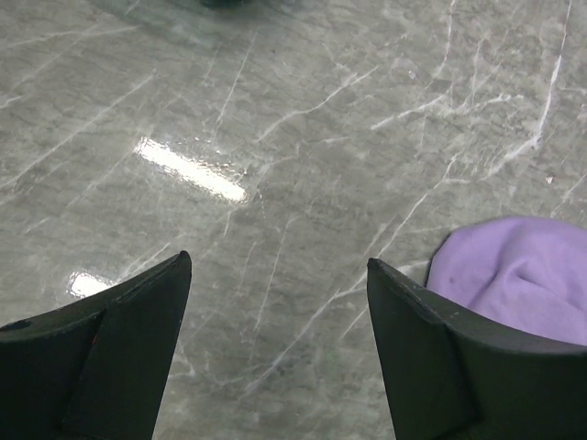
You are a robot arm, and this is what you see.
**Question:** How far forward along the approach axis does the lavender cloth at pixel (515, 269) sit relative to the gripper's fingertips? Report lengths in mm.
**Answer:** 87

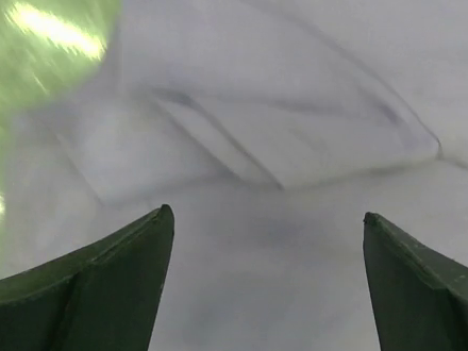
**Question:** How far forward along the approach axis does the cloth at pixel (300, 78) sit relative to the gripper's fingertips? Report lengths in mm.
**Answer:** 121

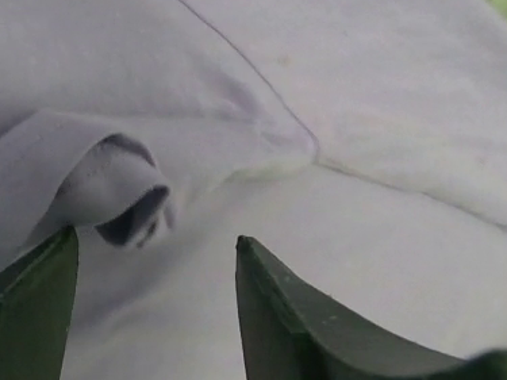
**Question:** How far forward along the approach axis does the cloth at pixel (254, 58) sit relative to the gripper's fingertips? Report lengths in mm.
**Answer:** 87

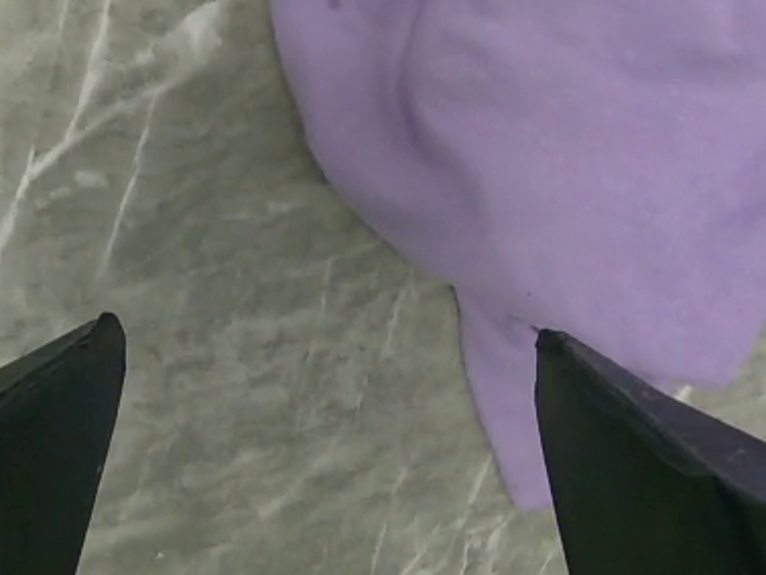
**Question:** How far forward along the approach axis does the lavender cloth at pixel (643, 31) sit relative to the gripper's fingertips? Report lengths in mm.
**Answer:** 145

